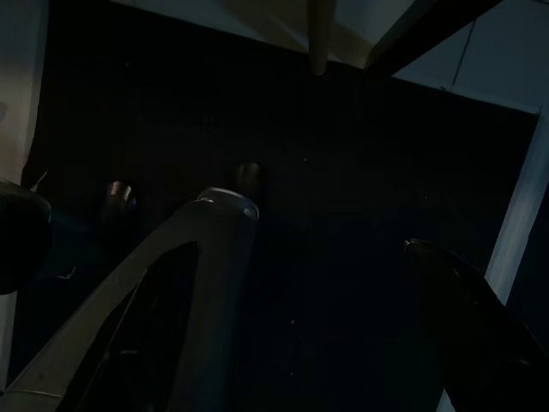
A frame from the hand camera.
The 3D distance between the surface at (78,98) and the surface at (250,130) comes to 32cm.
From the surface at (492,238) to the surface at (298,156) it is 43cm.
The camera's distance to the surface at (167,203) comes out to 66cm.
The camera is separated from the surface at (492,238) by 68cm.
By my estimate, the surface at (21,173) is 65cm from the camera.
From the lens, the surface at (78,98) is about 63cm away.
